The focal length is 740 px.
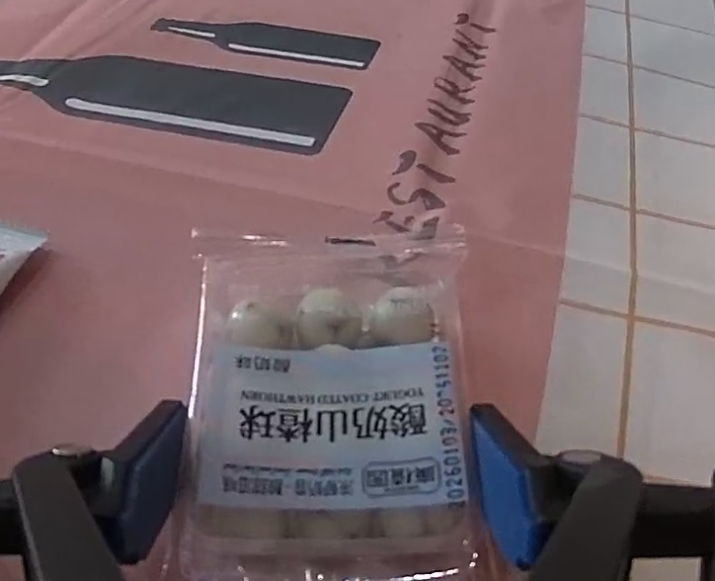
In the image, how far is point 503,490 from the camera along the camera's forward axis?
116 mm

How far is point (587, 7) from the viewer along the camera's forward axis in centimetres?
31.5

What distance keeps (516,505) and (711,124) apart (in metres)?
0.208

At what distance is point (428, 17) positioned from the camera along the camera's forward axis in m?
0.302

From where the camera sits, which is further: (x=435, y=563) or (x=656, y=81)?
(x=656, y=81)

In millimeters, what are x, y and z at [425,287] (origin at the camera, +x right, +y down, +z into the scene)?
(17, -1, 185)

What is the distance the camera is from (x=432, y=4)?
311mm

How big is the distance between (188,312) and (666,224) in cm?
14.5

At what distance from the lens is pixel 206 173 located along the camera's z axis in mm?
228

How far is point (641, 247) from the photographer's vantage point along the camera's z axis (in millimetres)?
210

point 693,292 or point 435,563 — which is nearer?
point 435,563

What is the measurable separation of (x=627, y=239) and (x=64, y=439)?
0.542ft

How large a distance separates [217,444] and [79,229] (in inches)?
4.00

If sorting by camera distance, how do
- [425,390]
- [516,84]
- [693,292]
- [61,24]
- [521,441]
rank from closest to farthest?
1. [521,441]
2. [425,390]
3. [693,292]
4. [516,84]
5. [61,24]

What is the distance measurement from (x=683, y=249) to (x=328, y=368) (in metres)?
0.124

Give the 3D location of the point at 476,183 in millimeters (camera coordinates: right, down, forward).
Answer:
(37, -33, 227)

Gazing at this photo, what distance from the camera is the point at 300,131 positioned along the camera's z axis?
245 millimetres

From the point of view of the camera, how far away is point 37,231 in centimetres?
20.3

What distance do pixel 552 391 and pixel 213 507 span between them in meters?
0.087

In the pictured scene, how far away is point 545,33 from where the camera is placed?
29.7 cm

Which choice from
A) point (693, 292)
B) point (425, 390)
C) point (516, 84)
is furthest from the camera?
point (516, 84)

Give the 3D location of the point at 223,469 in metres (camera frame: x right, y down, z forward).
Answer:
(-0.025, 0.034, 0.138)

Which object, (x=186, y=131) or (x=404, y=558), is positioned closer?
(x=404, y=558)
